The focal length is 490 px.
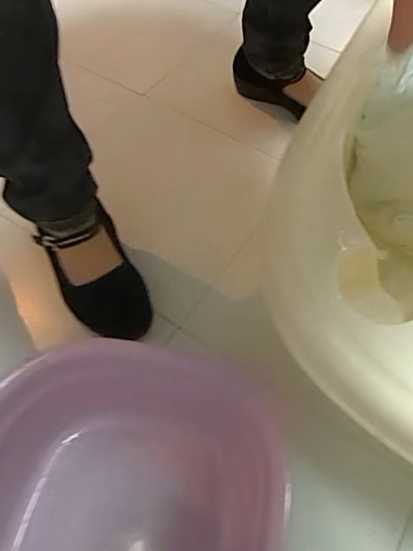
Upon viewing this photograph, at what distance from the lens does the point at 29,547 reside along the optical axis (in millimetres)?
458

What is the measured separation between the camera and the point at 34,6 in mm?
381

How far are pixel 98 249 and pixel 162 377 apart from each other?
0.533ft

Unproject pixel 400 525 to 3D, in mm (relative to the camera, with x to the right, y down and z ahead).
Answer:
(182, 231, 466)

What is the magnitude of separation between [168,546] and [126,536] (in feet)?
0.131

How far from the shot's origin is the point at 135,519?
1.579 feet

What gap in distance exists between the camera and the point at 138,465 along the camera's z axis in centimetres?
50.5

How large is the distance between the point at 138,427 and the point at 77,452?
0.062 metres

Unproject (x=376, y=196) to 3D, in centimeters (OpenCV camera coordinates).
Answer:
(19.3, -9.1, 53.6)

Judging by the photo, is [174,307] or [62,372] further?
[174,307]

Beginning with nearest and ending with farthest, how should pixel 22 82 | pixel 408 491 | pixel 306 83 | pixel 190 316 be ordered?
1. pixel 22 82
2. pixel 408 491
3. pixel 190 316
4. pixel 306 83

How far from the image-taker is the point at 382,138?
527 millimetres

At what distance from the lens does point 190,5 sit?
87.2 centimetres

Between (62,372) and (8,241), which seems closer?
(62,372)

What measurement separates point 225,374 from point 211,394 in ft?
0.082

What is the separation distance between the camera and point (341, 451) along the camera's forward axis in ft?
1.649

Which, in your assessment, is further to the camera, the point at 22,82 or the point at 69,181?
the point at 69,181

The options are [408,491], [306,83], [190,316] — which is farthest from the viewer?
[306,83]

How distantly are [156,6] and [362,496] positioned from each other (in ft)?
2.758

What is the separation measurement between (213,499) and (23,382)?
0.207 meters

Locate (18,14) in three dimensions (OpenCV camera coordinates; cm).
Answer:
(-14.4, -20.3, 37.3)

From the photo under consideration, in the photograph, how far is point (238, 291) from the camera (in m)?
0.604

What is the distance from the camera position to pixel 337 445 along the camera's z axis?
50.5 centimetres
